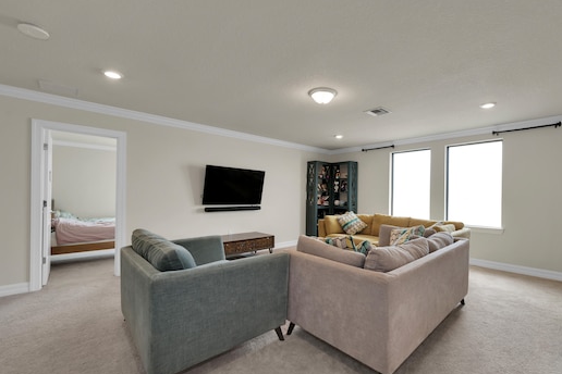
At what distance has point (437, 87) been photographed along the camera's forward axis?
104 inches

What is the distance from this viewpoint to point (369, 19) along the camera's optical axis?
5.53 ft

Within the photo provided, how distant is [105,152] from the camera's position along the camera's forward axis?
23.2 feet

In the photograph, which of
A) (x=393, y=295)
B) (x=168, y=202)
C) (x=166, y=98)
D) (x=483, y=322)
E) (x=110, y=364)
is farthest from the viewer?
(x=168, y=202)

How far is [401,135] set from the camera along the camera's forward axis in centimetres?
478

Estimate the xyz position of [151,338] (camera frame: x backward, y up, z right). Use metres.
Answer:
(-1.52, -0.85, -0.71)

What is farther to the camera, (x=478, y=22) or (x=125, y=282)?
(x=125, y=282)

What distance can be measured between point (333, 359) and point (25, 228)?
12.3 ft

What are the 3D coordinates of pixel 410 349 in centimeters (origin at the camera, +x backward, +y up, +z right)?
(-169, -111, 88)

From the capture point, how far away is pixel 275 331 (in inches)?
90.1

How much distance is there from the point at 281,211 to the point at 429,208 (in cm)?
297

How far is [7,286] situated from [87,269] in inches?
43.7

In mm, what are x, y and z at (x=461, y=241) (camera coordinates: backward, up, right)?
(-2554, -569, 1866)

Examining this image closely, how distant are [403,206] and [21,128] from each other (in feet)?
19.5

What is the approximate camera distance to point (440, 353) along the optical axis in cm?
187

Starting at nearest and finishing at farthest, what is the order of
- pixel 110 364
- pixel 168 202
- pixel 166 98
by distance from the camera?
1. pixel 110 364
2. pixel 166 98
3. pixel 168 202

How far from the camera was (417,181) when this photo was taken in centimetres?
507

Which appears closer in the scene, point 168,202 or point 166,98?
point 166,98

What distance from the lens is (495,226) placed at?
13.2ft

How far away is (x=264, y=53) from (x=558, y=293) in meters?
4.31

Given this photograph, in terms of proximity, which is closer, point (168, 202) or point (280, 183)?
point (168, 202)

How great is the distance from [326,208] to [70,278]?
15.4 ft

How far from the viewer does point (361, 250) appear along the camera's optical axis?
201cm
